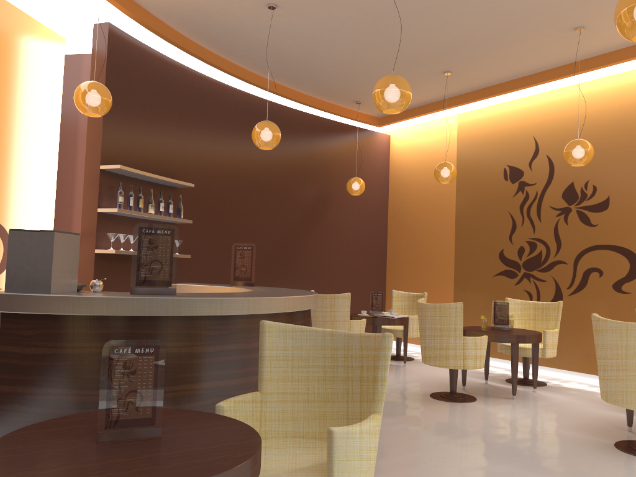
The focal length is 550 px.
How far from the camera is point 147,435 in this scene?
1891 mm

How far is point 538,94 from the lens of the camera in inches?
305

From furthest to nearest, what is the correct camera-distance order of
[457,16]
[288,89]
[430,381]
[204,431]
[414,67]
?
[288,89], [414,67], [430,381], [457,16], [204,431]

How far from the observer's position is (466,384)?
6.49 meters

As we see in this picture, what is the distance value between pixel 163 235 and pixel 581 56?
5.84 metres

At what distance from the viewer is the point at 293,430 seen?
268 cm

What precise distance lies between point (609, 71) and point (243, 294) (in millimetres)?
5785

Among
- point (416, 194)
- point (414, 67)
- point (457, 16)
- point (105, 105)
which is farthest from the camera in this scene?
point (416, 194)

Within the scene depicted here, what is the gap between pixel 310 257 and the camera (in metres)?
8.81

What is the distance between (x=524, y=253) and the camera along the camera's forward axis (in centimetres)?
776

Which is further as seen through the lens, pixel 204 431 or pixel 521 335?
pixel 521 335

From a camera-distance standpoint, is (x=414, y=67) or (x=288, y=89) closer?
(x=414, y=67)

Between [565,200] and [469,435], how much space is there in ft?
13.5

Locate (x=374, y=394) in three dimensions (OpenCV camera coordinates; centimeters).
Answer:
(24, 67, 236)

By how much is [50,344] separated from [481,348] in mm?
4066

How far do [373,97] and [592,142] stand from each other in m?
4.27

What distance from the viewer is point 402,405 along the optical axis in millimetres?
5356

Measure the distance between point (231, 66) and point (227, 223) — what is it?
82.8 inches

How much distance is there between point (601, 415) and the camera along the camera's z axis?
5229 mm

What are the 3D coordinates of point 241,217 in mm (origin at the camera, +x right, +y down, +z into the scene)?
(-1080, -304, 7818)

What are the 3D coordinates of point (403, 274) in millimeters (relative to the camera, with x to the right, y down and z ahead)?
(1486, 621, 9585)

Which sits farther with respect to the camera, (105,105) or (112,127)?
(112,127)

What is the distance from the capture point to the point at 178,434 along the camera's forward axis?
194 centimetres
